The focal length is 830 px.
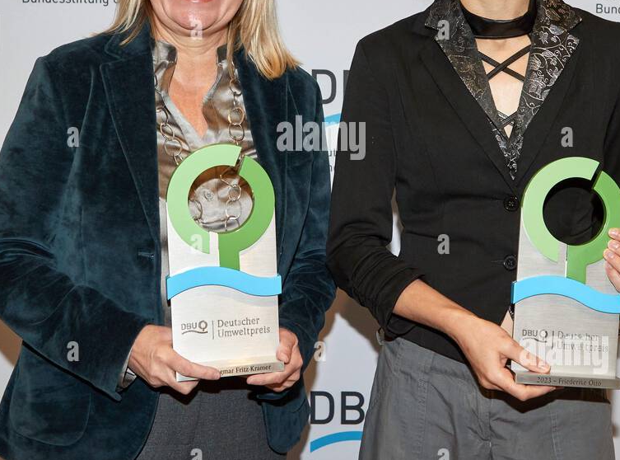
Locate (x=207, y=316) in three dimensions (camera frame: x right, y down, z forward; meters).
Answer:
(-0.16, 0.13, 1.28)

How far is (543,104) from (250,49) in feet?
1.74

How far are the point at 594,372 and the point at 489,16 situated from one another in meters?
0.62

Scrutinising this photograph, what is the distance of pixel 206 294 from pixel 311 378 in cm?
118

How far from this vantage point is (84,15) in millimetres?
2247

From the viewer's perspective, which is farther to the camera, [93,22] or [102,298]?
[93,22]

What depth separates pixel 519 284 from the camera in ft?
4.13

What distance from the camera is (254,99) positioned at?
4.78 ft

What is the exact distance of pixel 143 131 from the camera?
1365mm

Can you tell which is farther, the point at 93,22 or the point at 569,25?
the point at 93,22

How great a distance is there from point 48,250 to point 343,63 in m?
1.16

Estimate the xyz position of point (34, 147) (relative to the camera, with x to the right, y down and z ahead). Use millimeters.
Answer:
(-445, -134, 1346)

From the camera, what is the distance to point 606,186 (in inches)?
50.1

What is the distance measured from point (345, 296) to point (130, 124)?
1154mm

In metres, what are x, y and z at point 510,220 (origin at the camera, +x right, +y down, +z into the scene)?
(0.32, -0.02, 1.34)

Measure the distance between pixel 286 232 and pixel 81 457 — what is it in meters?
0.50

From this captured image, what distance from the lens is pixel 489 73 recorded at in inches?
55.1

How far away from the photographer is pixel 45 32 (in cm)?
225

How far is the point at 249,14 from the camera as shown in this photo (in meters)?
1.50

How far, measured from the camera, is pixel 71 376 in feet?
4.64
